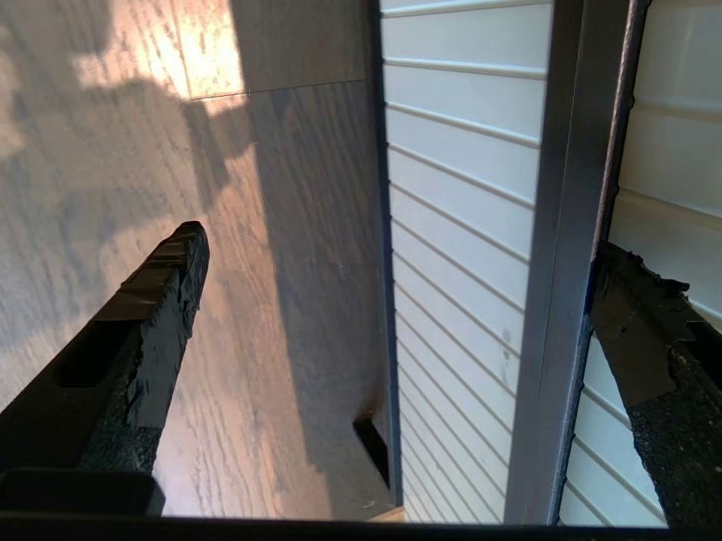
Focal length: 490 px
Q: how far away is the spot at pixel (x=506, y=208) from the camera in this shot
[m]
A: About 0.175 m from the camera.
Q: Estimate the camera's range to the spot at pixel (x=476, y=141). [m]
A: 0.184 m or so.
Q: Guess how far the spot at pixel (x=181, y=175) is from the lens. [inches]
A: It's roughly 13.4 in from the lens.
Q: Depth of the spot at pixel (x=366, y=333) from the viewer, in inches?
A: 18.2 in, roughly.
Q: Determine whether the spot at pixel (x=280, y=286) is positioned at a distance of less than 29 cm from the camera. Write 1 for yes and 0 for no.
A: 0
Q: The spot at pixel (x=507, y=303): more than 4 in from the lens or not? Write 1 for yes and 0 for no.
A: 1
